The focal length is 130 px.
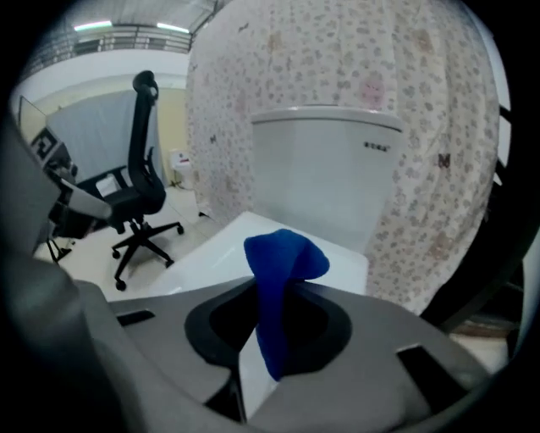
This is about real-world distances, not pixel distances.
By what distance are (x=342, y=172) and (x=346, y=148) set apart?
4.7cm

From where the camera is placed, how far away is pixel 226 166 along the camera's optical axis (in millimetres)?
766

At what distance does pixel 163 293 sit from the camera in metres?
0.188

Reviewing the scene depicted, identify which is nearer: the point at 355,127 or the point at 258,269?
the point at 258,269

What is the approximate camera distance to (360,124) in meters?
0.169

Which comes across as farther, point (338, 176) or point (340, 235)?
point (340, 235)

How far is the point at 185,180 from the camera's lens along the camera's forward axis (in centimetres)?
175.4

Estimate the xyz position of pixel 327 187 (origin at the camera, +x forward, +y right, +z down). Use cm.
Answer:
(26.1, 12.5, -6.3)

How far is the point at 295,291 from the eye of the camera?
0.256ft

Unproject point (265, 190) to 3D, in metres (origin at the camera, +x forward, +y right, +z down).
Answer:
(0.362, -0.013, -0.076)

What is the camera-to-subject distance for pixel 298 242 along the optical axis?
9.9 centimetres

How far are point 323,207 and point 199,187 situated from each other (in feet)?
3.873

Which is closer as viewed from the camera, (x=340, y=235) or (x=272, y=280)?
(x=272, y=280)

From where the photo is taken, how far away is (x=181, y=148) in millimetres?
1713

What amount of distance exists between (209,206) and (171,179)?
1465 mm

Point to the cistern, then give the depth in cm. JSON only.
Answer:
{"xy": [325, 169], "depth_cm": 24.6}

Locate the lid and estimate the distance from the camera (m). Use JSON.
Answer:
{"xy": [220, 254], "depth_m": 0.272}

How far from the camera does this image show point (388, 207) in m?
0.348

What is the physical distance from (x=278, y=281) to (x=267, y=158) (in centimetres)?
29.9

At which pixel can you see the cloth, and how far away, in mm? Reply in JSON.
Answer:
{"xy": [283, 274], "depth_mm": 86}
